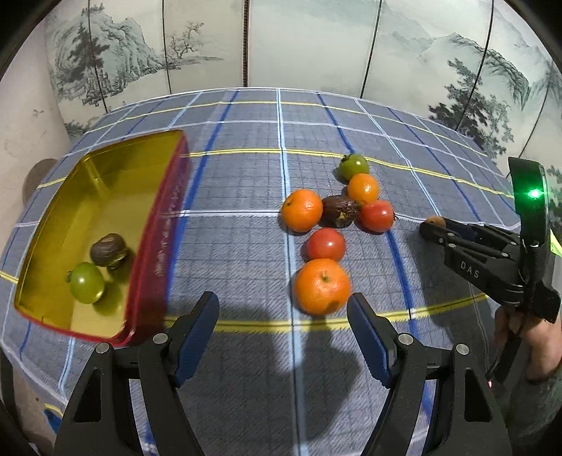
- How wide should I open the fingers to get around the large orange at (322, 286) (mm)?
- about 39 millimeters
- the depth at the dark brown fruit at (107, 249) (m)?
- about 0.141 meters
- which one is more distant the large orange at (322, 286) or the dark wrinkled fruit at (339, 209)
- the dark wrinkled fruit
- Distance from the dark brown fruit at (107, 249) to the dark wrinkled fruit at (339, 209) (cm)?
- about 20.8 centimeters
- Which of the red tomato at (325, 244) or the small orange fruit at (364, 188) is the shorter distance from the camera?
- the red tomato
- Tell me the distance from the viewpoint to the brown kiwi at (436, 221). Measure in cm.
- about 19.3 centimeters
